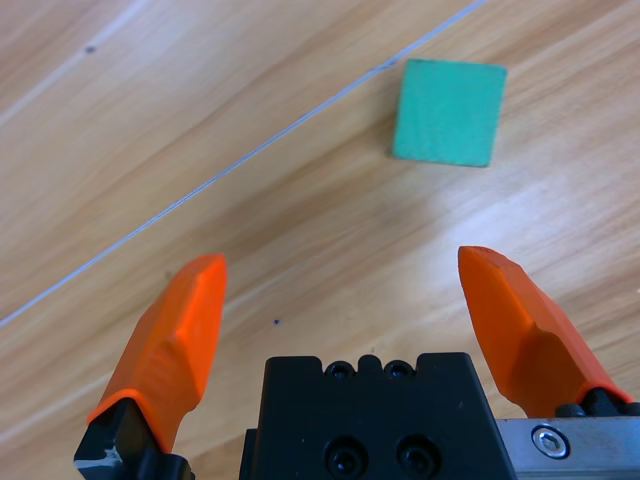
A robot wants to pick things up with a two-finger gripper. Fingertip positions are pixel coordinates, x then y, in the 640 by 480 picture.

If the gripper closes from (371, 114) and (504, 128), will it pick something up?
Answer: Yes

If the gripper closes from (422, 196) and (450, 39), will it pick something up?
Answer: Yes

